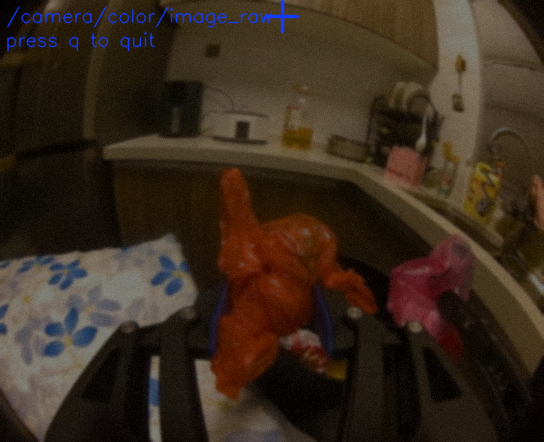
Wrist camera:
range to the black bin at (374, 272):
31 cm
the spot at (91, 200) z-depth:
58 cm
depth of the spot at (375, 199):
61 cm
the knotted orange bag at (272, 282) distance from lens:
9 cm
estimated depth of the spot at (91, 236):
61 cm
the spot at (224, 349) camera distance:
8 cm
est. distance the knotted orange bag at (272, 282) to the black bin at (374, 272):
29 cm
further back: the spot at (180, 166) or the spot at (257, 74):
the spot at (257, 74)
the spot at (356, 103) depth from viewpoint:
110 cm
